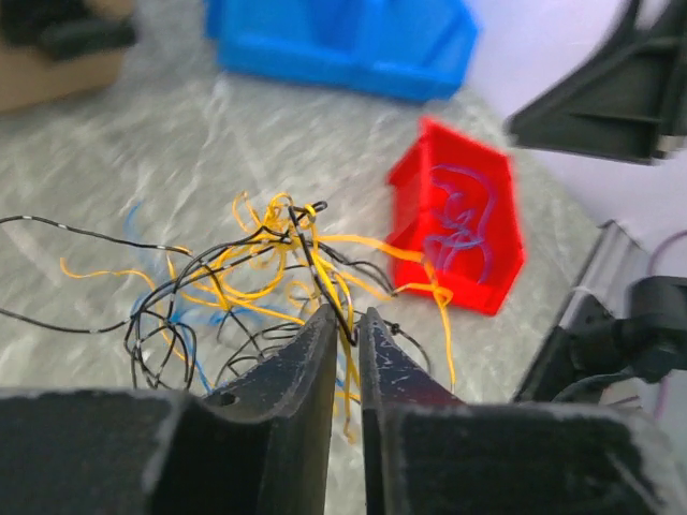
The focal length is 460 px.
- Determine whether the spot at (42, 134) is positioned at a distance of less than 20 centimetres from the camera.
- No.
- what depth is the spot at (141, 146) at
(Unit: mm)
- 412 millimetres.
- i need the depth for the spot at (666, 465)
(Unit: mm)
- 30 millimetres.
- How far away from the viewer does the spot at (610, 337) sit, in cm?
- 46.2 centimetres.
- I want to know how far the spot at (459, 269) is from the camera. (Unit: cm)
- 50.0 centimetres.
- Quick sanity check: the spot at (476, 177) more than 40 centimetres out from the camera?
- Yes.
